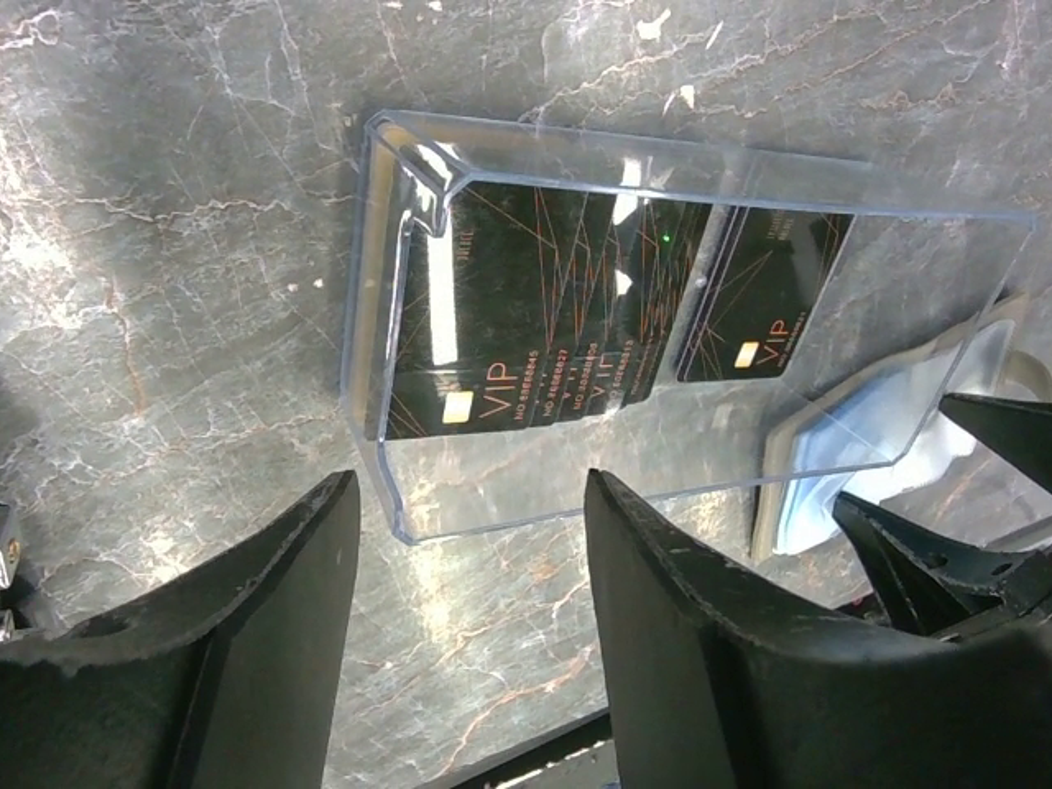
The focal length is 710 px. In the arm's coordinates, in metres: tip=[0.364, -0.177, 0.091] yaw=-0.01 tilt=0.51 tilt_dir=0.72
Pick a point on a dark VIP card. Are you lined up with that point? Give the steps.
Dark VIP card: at (781, 245)
Where the gripper would land: (383, 348)
Error right in the image ~ 0.151 m
Error up in the image ~ 0.007 m
Image right, in the arm's axes = (cos(yaw), sin(yaw)) = (cos(-0.01), sin(-0.01)) = (1.000, -0.010)
Image up, in the arm's axes = (-sin(yaw), cos(yaw)) = (0.010, 1.000)
Move = error right * image right + error up * image up = 0.151 * (1.000, -0.010) + 0.007 * (0.010, 1.000) = (0.151, 0.005) m
Target = tip + move = (0.364, -0.177) + (0.151, 0.005) = (0.515, -0.172) m
Length of the move = sqrt(0.151**2 + 0.005**2) = 0.151 m
Lined up (within 0.02 m)? 0.151 >= 0.02, so no
